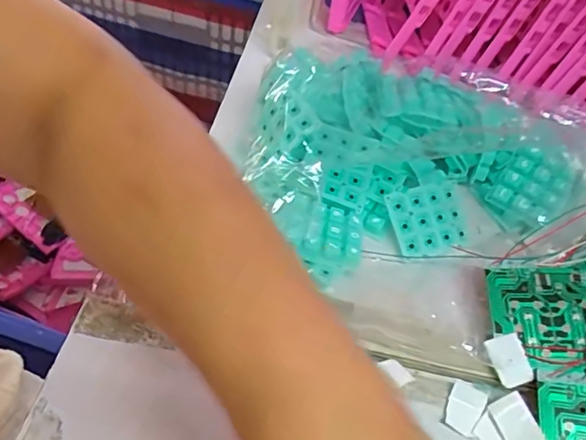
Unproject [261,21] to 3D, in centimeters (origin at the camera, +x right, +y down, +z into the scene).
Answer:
(-3.2, -20.0, 52.0)

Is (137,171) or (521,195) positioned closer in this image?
(137,171)

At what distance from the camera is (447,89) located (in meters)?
0.411

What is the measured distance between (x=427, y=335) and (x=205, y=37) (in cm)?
99.9

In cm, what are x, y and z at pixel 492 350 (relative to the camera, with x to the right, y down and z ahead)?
(12.4, 8.1, 32.4)

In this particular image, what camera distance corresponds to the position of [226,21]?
1.081 m

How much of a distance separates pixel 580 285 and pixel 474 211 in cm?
9.5

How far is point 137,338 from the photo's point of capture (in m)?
0.313

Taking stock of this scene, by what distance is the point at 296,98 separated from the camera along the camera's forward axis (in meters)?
0.360

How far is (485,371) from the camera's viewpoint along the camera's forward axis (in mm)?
321

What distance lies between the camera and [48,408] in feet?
0.924

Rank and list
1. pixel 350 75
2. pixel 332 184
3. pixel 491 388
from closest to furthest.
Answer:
pixel 491 388 → pixel 332 184 → pixel 350 75

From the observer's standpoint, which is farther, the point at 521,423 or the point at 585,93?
the point at 585,93

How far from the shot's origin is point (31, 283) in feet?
3.152

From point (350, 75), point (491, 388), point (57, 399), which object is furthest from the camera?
point (350, 75)

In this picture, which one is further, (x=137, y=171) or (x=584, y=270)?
(x=584, y=270)

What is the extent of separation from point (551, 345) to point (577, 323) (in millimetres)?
23

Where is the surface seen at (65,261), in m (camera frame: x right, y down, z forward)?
(-0.427, 0.077, 0.964)

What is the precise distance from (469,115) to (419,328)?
18.0 centimetres

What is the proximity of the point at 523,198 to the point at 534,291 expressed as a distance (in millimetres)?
88

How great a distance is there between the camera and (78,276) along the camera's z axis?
960 mm

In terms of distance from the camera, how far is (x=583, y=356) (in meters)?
0.317

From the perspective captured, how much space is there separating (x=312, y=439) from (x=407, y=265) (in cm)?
21.9
